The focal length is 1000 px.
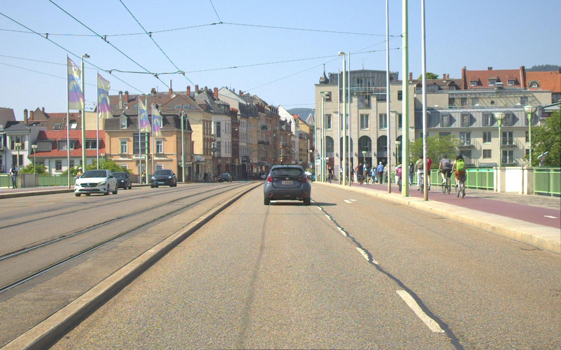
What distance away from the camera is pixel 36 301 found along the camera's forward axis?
10.1m

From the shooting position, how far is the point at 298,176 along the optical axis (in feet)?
118

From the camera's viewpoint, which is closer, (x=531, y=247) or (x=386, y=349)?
(x=386, y=349)

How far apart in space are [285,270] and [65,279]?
316 centimetres

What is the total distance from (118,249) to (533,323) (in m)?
8.33

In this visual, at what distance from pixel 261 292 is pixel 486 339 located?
3.43 metres

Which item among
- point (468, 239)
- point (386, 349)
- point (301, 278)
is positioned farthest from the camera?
point (468, 239)

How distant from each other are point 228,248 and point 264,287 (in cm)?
522

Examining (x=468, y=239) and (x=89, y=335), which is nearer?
(x=89, y=335)

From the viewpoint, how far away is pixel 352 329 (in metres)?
9.06

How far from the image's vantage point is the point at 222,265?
14436mm

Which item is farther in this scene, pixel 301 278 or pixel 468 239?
pixel 468 239

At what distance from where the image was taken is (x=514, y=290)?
11969 mm

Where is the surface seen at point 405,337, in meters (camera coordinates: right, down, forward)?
(1.10, 1.43, 8.65)

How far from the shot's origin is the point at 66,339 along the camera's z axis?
8.36 m

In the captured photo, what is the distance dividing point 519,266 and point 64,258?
6684 mm

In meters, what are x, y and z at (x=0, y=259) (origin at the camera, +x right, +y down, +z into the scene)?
(-4.05, 1.28, 14.57)

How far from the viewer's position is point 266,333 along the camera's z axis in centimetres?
881

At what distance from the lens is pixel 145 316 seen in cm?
957

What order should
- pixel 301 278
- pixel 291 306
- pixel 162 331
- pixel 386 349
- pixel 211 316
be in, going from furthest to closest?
pixel 301 278
pixel 291 306
pixel 211 316
pixel 162 331
pixel 386 349

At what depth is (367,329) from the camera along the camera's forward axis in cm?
904

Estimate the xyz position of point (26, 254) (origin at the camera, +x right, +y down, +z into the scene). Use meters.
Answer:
(-3.91, 1.28, 15.53)

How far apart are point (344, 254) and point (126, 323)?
24.7 ft
